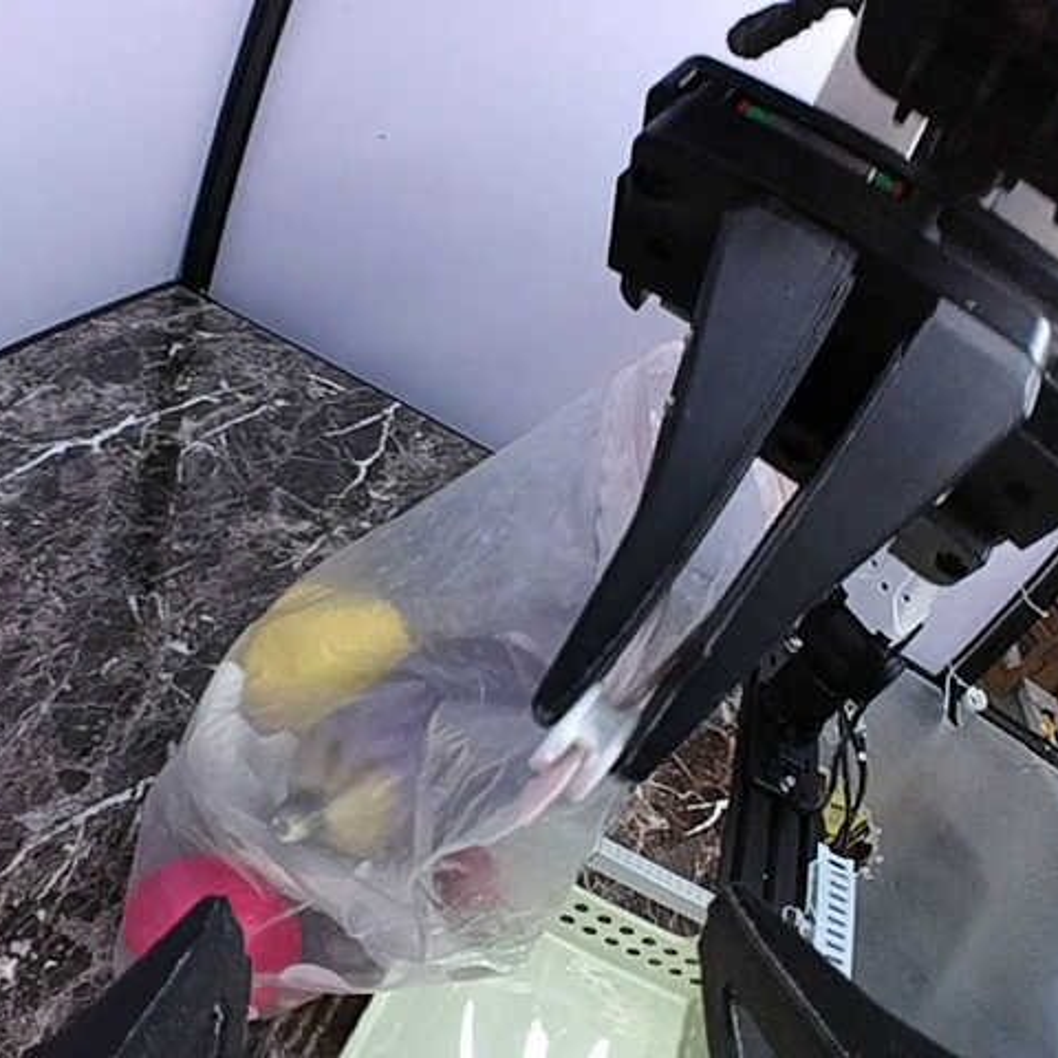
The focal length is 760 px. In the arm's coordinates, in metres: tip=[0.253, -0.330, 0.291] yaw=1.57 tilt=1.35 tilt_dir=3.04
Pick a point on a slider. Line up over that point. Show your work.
Slider: pixel (589, 739)
Going straight down, the gripper lands: below the picture
Offset right in the picture ~ 0.008 m
Offset up in the picture ~ 0.020 m
Picture right, in the arm's axes = (cos(yaw), sin(yaw)) = (cos(1.57), sin(1.57)) = (0.001, 1.000)
Picture up, in the arm's axes = (-sin(yaw), cos(yaw)) = (-1.000, 0.001)
Move = offset right * picture right + offset up * picture up = 0.008 * (0.001, 1.000) + 0.020 * (-1.000, 0.001) = (-0.020, 0.008) m
Target = tip + move = (0.253, -0.330) + (-0.020, 0.008) = (0.233, -0.322) m
Length of the move = sqrt((-0.020)**2 + 0.008**2) = 0.022 m
Already lined up (within 0.02 m)? 0.022 >= 0.02, so no
